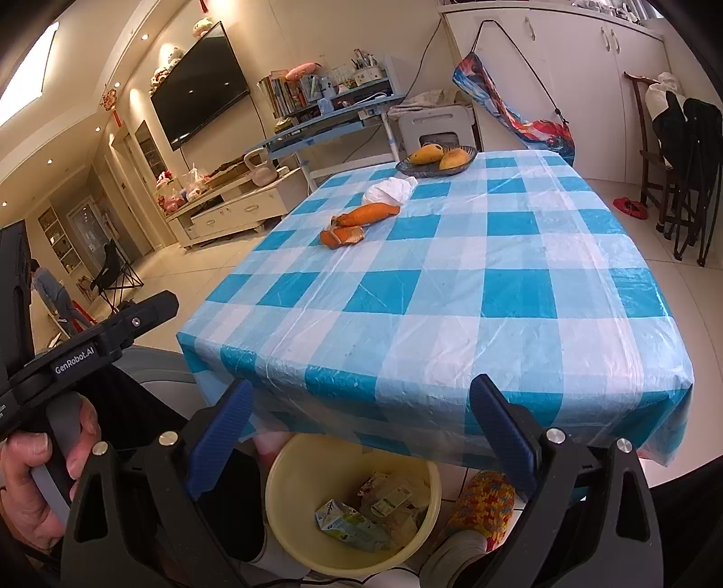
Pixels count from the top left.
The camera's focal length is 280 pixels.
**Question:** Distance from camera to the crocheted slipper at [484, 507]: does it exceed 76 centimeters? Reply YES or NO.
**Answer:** NO

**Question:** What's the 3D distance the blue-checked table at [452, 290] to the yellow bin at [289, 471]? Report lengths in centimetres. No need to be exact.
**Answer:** 32 centimeters

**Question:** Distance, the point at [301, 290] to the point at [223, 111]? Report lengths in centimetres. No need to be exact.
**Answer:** 216 centimeters

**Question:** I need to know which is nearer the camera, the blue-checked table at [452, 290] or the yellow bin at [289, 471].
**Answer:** The blue-checked table

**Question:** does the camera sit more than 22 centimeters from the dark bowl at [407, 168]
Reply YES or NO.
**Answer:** YES

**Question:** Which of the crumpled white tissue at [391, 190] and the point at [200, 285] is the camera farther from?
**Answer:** The point at [200, 285]

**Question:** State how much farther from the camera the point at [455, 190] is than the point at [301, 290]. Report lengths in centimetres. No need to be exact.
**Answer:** 8 centimeters

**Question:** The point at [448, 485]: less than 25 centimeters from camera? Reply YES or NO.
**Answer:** NO

